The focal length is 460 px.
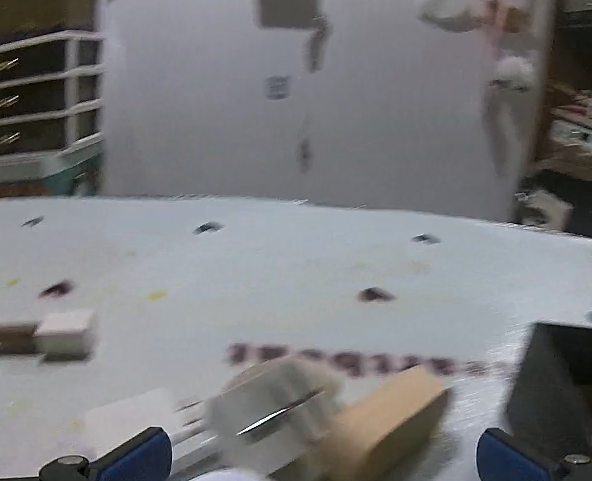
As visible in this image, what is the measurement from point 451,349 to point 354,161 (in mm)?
880

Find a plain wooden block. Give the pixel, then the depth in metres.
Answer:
[388,430], 0.194 metres

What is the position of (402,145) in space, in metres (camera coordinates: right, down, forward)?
(0.262, -0.245, 1.133)

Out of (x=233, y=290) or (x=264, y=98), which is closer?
(x=233, y=290)

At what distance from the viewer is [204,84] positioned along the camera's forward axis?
1114mm

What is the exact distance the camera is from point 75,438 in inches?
8.71

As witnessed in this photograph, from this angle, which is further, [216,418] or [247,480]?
[216,418]

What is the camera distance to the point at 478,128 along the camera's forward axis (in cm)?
109.9

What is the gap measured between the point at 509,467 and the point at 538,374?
0.432 ft

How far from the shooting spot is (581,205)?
1.047 meters

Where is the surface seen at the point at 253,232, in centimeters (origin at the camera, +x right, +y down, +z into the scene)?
(-4.8, -0.9, 52.1)

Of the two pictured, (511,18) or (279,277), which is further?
(511,18)

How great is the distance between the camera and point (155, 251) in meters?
0.461

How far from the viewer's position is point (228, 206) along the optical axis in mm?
600

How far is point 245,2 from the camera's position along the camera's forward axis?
3.370 feet

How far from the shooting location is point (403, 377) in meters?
0.229

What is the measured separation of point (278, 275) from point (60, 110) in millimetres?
804

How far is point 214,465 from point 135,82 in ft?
3.711
